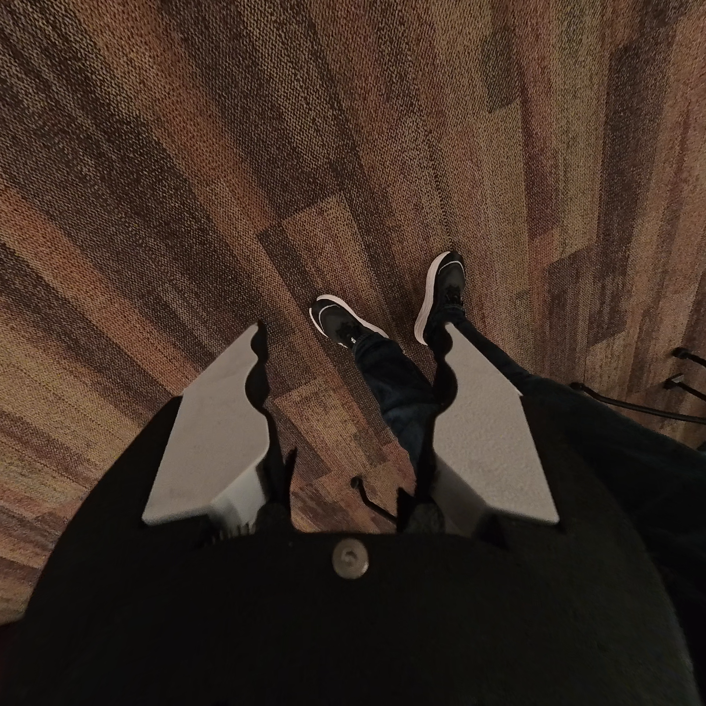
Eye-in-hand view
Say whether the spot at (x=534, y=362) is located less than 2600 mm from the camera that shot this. Yes
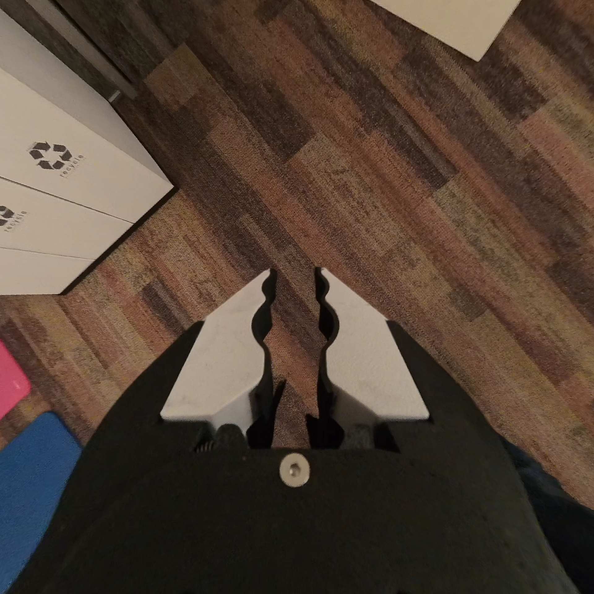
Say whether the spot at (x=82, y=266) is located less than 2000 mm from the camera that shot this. Yes
